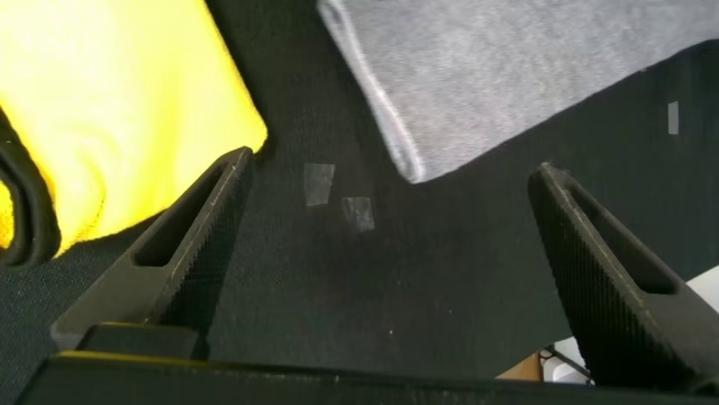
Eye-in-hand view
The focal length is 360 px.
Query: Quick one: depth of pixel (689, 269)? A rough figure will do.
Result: 363 mm
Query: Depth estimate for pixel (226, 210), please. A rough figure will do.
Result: 98 mm
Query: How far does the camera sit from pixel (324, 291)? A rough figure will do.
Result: 255 mm
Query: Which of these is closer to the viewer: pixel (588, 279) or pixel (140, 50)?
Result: pixel (588, 279)
